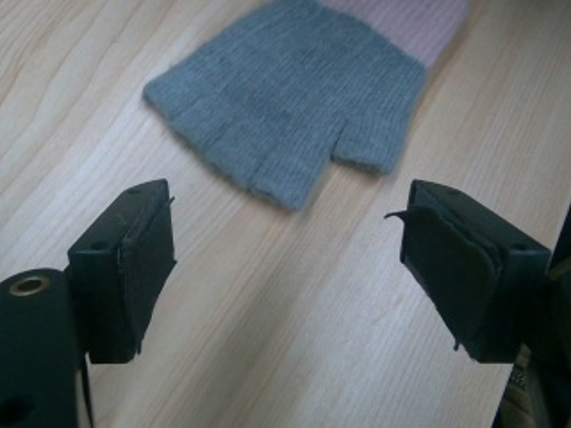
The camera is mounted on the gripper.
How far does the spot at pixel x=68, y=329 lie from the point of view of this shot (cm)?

Estimated at 6 cm.

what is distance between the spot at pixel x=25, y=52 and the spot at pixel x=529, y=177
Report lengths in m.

roughly 0.26 m

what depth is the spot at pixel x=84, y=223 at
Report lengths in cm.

Roughly 16 cm.

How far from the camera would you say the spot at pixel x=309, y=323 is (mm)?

Depth: 158 mm.

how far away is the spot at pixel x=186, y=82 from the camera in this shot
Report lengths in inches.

Maybe 7 in.

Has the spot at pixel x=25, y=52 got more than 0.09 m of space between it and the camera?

yes

